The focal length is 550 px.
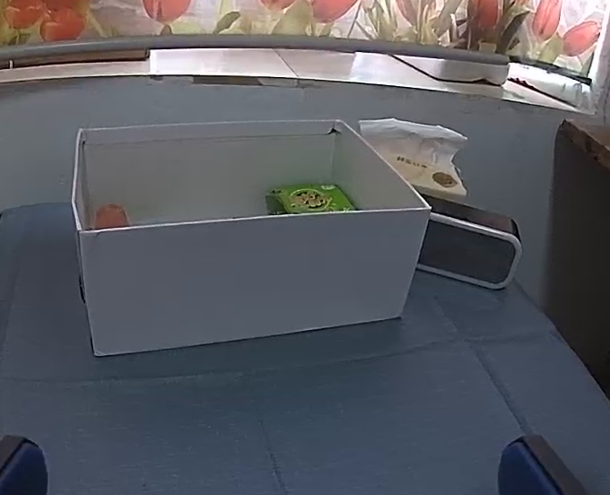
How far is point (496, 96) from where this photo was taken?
2.706 feet

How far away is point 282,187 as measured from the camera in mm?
616

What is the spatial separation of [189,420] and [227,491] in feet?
0.222

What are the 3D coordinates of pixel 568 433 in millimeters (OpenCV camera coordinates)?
(228, 156, 416)

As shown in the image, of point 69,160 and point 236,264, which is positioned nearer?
point 236,264

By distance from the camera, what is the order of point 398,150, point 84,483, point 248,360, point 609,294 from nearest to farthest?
point 84,483 < point 248,360 < point 398,150 < point 609,294

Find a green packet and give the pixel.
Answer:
[311,199]

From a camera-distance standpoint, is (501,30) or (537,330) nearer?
(537,330)

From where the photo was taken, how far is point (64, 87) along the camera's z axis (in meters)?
0.640

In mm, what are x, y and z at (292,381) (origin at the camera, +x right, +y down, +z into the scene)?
(-9, 107, 433)

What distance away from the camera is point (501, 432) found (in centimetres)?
41.2

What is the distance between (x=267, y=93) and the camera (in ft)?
2.364

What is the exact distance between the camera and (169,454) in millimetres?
356

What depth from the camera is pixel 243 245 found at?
0.412 m

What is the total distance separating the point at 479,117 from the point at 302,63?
0.284m

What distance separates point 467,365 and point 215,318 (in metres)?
0.227

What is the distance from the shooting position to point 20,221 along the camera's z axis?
1.894 ft

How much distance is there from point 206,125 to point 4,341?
11.63 inches
